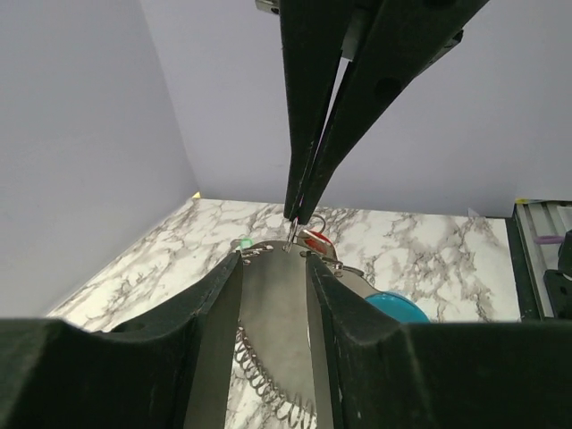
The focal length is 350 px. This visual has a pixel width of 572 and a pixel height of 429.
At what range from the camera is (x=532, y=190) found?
0.646m

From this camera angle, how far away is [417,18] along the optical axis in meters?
0.083

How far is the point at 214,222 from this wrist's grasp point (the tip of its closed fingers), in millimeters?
652

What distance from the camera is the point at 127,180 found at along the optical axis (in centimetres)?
74.1

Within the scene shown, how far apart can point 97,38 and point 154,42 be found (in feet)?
0.481

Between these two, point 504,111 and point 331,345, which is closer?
point 331,345

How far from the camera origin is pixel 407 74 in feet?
0.327

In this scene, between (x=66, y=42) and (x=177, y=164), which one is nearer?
(x=66, y=42)

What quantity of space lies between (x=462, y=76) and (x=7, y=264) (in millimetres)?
803

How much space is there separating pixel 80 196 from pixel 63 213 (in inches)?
1.78

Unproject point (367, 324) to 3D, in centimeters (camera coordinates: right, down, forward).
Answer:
(1.7, 2.3, 7.6)

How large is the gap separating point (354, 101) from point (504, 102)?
23.94 inches

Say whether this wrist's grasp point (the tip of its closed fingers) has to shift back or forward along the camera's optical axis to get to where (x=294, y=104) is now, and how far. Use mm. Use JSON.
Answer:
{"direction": "back", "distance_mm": 30}

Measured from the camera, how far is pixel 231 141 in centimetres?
83.6

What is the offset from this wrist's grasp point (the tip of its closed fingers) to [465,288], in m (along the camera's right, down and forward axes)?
(0.262, 0.082, 0.354)

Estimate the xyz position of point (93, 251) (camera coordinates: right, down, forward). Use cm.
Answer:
(-38.3, 6.4, 68.2)

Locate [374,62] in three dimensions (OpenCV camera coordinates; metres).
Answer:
(0.024, -0.044, 0.099)

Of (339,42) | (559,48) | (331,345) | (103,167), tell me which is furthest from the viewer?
(103,167)

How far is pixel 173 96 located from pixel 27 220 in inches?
16.67

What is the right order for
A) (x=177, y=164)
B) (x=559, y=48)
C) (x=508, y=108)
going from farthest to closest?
(x=177, y=164), (x=508, y=108), (x=559, y=48)

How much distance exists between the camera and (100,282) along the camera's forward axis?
2.137 feet

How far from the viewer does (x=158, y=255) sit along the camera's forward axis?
704 millimetres

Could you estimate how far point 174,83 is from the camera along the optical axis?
2.657 ft

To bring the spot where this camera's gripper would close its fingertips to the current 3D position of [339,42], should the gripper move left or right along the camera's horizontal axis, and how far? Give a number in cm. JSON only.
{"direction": "right", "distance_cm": 2.0}

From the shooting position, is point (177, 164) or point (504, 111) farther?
point (177, 164)

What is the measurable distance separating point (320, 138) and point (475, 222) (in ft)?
1.988

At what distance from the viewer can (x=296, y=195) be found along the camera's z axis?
0.497 feet
